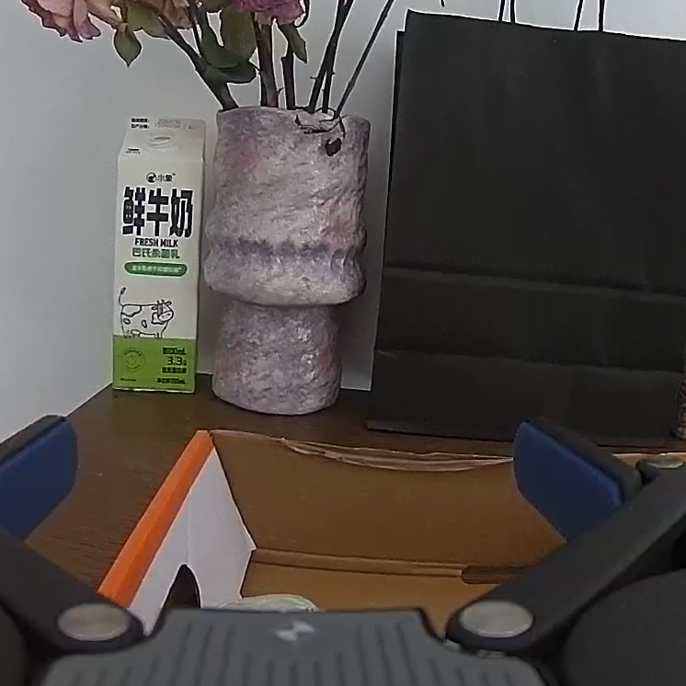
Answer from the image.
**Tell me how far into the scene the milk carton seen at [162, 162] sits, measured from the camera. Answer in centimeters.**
Close to 55.7 centimeters.

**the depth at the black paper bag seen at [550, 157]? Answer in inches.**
Roughly 19.6 inches.

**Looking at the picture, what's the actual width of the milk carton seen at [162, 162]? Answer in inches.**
I'd say 2.8 inches.

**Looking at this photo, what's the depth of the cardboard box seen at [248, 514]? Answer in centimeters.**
I'd estimate 32.4 centimeters.

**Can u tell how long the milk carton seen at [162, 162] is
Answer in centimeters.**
It measures roughly 23.4 centimeters.

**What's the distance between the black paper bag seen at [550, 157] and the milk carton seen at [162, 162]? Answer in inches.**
Estimated: 12.2 inches.

